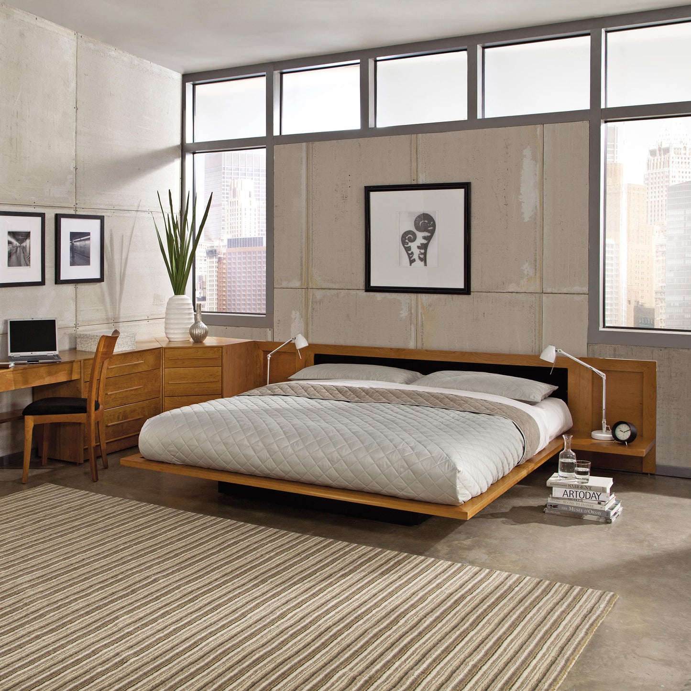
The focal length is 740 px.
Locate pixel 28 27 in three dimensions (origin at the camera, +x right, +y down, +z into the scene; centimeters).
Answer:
(-212, -213, 498)

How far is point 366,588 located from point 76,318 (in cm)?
344

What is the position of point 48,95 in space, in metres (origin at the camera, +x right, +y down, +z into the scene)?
(-2.07, -1.74, 5.18)

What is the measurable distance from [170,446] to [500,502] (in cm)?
188

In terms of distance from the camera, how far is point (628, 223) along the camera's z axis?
16.4 ft

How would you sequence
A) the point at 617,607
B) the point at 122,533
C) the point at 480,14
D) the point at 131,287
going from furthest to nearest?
the point at 131,287 > the point at 480,14 > the point at 122,533 > the point at 617,607

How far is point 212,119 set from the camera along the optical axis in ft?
21.2

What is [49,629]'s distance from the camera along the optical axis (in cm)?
272

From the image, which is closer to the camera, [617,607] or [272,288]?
[617,607]

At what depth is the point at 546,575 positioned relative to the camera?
3.20 meters

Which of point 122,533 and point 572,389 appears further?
point 572,389

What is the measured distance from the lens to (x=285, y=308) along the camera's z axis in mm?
6137

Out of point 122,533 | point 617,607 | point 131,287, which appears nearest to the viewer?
point 617,607

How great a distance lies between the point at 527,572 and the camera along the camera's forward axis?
3.22 metres

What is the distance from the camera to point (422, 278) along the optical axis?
559 cm

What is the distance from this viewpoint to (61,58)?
5254mm

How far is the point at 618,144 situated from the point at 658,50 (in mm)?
622

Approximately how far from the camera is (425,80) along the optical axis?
18.2ft

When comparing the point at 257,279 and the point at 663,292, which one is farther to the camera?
the point at 257,279

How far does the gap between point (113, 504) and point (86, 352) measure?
1.44 metres

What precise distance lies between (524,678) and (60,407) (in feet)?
11.0

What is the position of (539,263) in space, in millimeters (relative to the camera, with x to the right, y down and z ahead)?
(1355, -572, 5195)

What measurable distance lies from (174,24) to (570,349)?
139 inches
